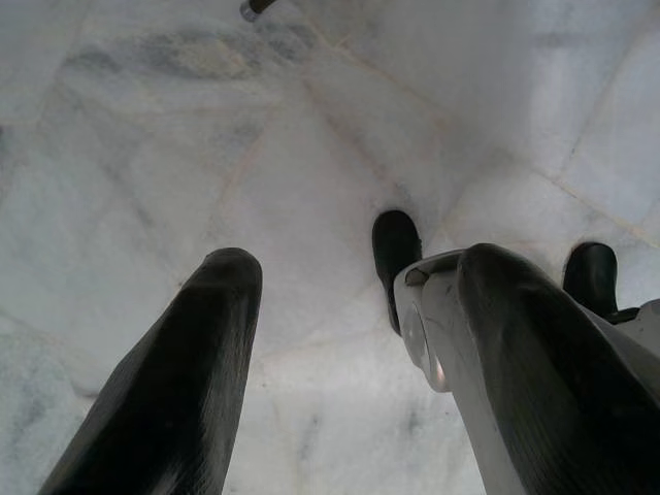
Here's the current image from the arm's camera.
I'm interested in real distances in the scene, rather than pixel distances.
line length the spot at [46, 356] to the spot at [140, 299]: 0.19 meters.
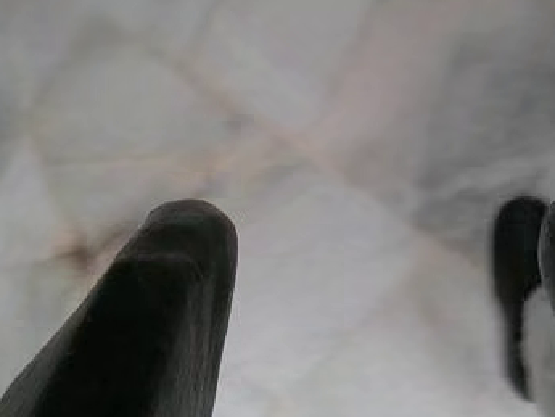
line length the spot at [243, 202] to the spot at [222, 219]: 0.58 meters.
